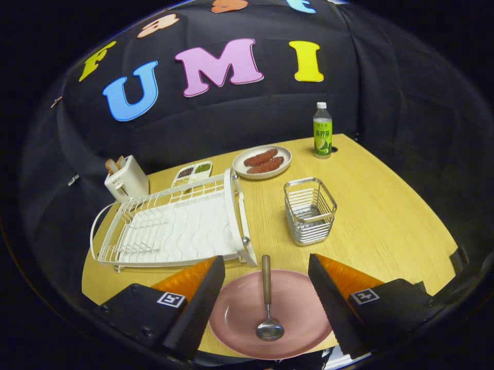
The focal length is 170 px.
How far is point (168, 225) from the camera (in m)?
0.390
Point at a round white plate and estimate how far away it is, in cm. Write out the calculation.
Position in the image: (255, 150)
Opposite edges: (233, 167), (291, 157)
Size in pixels = √((291 − 233)² + (167 − 157)²) = 59 px
Real size ≈ 19.0 cm
Depth = focal length × real size / size in pixels = 170 × 19.0 / 59 = 54.7 cm
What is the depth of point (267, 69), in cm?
51.7
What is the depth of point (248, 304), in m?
0.214
